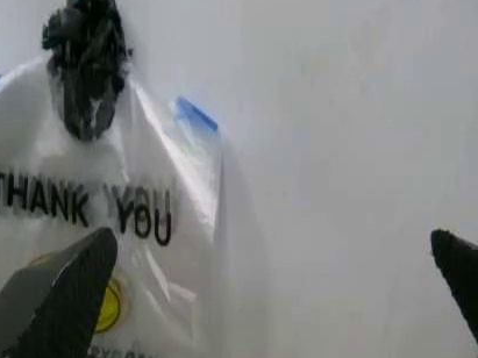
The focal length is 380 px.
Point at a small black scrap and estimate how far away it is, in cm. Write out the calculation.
Position in the image: (85, 36)
Edge pixels: (47, 70), (128, 54)
Apparent size = √((128 - 47)² + (70 - 54)²) = 83 px
Actual size ≈ 9.2 cm
Distance = focal length · actual size / apparent size = 380 · 9.2 / 83 = 42.1 cm
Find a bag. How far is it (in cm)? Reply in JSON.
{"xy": [15, 190], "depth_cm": 44.3}
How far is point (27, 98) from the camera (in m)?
0.423
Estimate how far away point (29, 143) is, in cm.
43.4
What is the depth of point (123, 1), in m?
0.439
